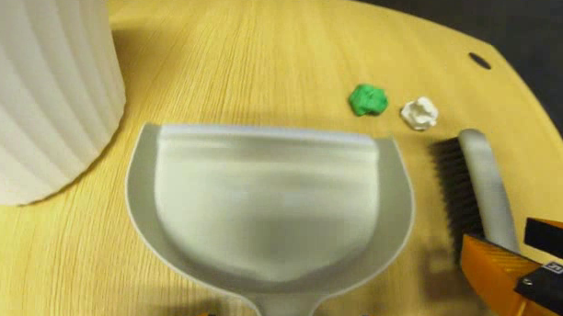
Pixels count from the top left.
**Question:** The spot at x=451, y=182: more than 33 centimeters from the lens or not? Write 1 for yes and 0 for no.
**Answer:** 0

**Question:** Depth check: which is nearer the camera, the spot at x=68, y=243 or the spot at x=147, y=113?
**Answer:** The spot at x=68, y=243

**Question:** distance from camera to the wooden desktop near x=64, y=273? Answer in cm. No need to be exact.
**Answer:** 13 centimeters

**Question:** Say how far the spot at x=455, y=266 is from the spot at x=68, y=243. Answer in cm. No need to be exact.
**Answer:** 27 centimeters

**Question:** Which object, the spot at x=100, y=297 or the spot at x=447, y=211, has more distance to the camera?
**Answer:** The spot at x=447, y=211

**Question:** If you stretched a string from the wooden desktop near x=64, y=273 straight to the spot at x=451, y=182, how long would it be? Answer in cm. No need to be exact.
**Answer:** 29 centimeters

